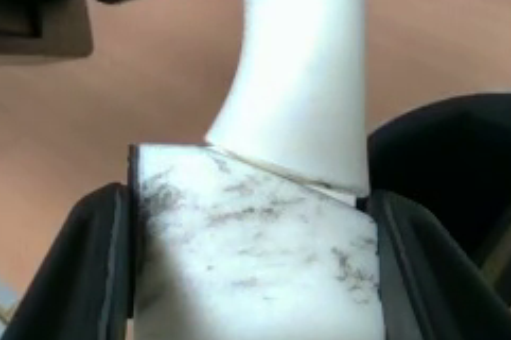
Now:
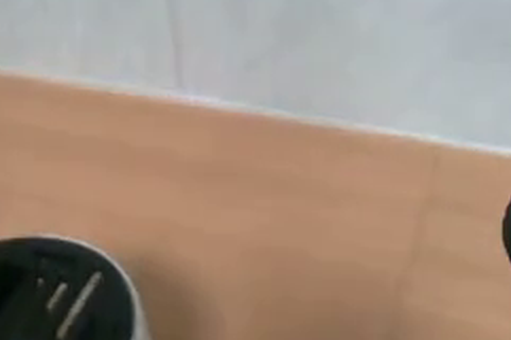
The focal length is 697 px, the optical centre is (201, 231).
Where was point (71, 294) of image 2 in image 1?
out of view
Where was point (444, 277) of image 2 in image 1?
out of view
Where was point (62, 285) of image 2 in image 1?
out of view
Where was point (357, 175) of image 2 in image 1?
out of view
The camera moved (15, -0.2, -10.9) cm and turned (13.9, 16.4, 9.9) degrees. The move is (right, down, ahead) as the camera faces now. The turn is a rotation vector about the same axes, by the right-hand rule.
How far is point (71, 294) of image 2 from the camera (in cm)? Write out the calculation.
Match in image 1: out of view, so can't triangulate
Estimated depth: about 39.7 cm
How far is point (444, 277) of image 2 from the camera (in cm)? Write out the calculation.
Match in image 1: out of view, so can't triangulate
Estimated depth: about 63.3 cm
